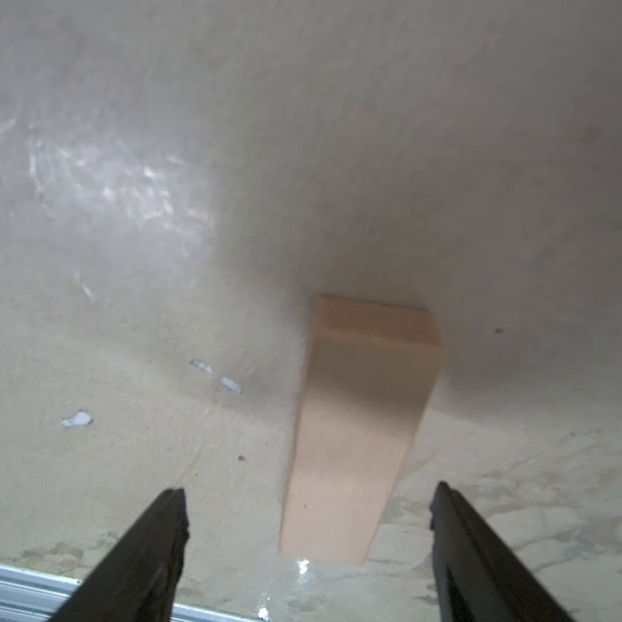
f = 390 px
How wide is the pale wood block, for grasping purposes? Report lengths in centimeters.
Answer:
2.9 cm
